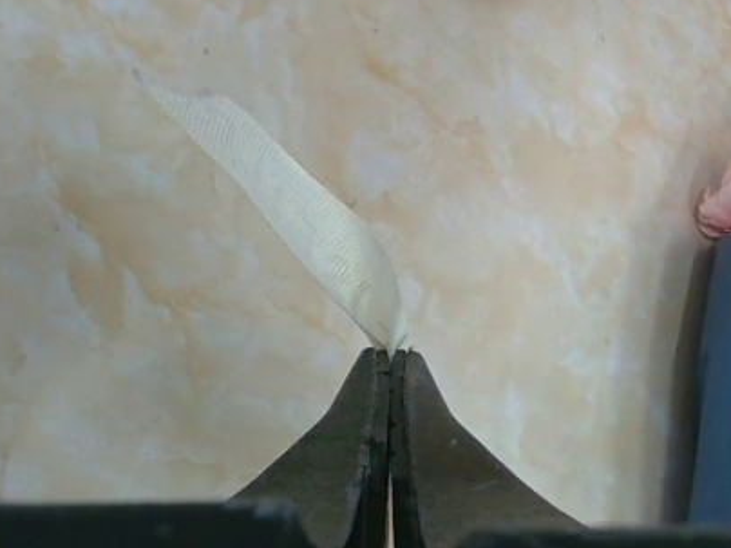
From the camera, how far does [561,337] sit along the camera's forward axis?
33.3 centimetres

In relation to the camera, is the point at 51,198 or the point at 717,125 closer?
the point at 51,198

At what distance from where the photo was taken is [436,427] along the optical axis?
0.099 meters

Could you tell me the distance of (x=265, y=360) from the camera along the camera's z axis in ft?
0.855

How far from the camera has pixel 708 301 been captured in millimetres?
354

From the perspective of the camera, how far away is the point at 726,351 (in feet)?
1.068

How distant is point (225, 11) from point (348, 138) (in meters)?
0.064

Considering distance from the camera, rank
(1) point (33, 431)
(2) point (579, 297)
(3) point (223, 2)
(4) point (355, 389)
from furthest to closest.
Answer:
(2) point (579, 297)
(3) point (223, 2)
(1) point (33, 431)
(4) point (355, 389)

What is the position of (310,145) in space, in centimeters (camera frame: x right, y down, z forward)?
(-2.0, -4.7, 28.8)

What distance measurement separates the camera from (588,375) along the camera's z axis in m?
0.337

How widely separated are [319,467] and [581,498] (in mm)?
261

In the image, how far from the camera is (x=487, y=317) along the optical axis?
314 millimetres

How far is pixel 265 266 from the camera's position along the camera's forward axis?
0.879 feet

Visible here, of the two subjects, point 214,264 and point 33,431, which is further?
point 214,264

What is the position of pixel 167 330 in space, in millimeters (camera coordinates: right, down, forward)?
(-62, 17, 246)

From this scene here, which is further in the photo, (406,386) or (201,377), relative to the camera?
(201,377)

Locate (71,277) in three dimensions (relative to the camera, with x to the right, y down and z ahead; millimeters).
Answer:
(-87, 1, 234)

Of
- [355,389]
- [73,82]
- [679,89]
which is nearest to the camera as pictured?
[355,389]

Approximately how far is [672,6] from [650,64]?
52 mm

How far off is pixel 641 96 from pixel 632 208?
0.067m

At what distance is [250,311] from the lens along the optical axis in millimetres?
262

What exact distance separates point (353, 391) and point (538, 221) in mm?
242

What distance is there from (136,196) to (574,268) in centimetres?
19.4
